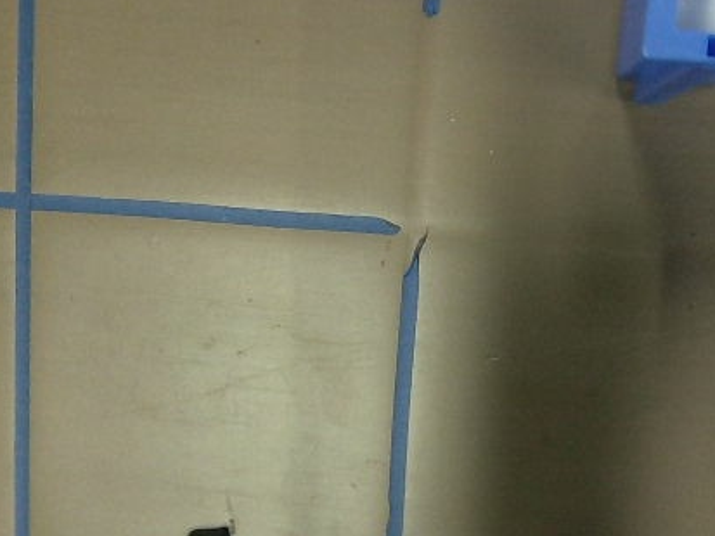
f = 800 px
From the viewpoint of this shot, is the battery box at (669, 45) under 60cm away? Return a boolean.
True
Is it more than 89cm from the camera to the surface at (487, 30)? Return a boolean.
False
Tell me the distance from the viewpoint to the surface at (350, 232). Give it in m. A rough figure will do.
It's about 0.47m away.
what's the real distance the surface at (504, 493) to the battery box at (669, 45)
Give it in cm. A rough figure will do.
approx 27cm
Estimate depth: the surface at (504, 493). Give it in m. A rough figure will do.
0.47m or so.
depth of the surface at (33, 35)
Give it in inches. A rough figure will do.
It's roughly 19in from the lens.
